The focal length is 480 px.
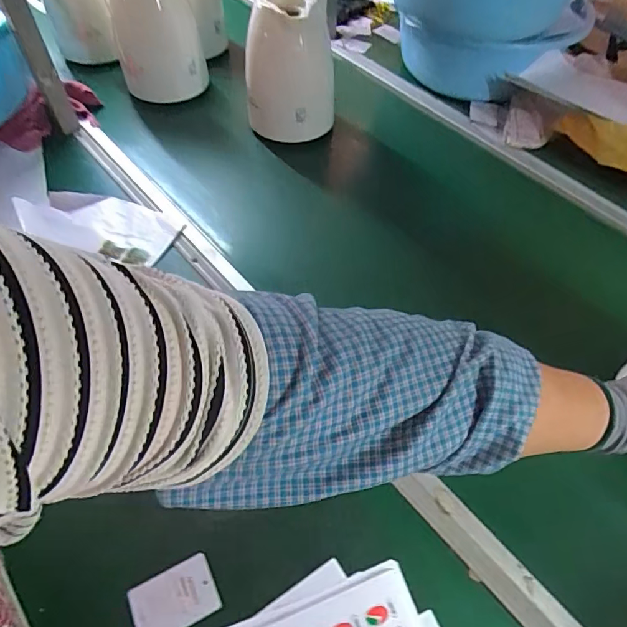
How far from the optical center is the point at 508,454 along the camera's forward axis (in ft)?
0.991

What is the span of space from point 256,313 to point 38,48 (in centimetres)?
69.7

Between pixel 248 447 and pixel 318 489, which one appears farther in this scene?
pixel 318 489

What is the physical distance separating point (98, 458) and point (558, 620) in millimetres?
426

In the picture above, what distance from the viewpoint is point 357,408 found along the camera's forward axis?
264 millimetres

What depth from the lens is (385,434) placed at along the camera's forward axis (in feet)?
0.946

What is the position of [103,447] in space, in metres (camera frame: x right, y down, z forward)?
(-0.083, 0.053, 0.192)

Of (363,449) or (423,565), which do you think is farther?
(423,565)

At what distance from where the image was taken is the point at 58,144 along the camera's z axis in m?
0.770

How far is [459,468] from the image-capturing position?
313 millimetres

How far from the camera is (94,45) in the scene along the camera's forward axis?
0.821 metres

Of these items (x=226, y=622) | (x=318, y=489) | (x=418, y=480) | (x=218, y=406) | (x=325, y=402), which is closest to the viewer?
(x=218, y=406)

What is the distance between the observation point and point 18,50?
27.62 inches

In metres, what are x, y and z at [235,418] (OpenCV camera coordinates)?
(-0.036, 0.049, 0.225)

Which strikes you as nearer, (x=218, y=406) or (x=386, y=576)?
(x=218, y=406)

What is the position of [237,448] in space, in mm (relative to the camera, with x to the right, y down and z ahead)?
(-37, 66, 233)

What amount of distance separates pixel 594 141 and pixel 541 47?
0.168 metres

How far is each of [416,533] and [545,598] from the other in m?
0.124

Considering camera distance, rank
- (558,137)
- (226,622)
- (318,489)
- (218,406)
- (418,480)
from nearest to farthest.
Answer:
1. (218,406)
2. (318,489)
3. (226,622)
4. (418,480)
5. (558,137)

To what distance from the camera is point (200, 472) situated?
0.233 m

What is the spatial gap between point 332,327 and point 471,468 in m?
0.139

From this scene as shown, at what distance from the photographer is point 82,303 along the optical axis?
7.33 inches

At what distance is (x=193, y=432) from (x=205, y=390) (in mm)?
19
